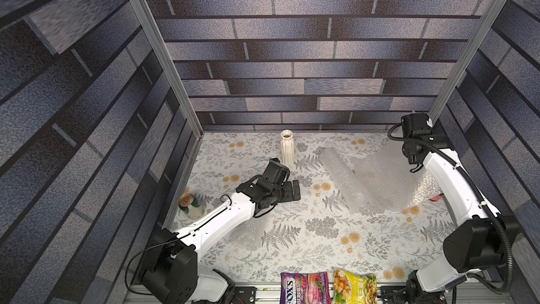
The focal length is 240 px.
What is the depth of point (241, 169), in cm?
109.3
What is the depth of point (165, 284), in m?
0.429
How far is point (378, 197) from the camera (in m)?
0.909
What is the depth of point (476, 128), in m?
0.901
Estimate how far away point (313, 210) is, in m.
0.954
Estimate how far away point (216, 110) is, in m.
1.170
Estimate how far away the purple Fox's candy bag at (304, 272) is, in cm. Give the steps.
Real size: about 15.8 cm
Opposite edges: (280, 272), (327, 272)
Size in the image = 327 - 280 = 47 px
Depth = focal length * real size / size in the image = 240 * 15.8 / 47 = 80.7 cm
